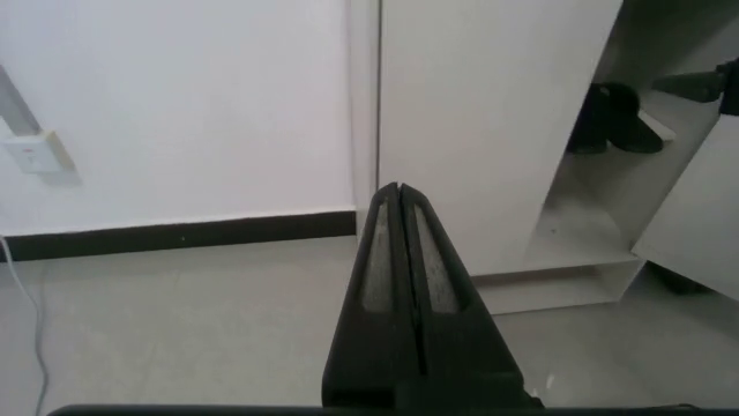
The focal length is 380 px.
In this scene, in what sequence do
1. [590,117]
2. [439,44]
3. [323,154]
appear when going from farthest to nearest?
[323,154]
[590,117]
[439,44]

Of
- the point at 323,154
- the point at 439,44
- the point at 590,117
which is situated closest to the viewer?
the point at 439,44

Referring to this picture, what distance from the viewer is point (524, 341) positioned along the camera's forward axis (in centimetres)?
63.5

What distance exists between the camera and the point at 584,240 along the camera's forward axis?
631 mm

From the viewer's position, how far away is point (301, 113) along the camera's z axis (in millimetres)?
615

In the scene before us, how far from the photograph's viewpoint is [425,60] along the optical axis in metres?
0.350

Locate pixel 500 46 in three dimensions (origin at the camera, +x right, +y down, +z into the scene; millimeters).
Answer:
(124, -154, 352)

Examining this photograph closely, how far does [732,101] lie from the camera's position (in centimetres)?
28.0

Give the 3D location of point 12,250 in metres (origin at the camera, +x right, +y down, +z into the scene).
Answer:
(-0.656, 0.074, 0.683)

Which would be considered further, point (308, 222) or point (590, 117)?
point (308, 222)

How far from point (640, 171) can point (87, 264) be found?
982mm

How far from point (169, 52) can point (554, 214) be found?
680mm

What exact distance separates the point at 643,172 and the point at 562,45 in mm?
331

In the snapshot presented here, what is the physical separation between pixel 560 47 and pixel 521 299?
46.5 cm

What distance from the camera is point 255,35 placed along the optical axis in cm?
54.0

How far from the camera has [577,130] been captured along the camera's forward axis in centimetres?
50.3

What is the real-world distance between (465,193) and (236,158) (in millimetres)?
401

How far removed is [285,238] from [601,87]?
0.600 m

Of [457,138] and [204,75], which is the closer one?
[457,138]

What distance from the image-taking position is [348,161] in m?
0.676

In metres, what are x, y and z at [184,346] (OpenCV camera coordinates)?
(-0.303, 0.223, 0.611)

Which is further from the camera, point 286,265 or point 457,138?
point 286,265

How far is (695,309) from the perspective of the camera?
68.4cm
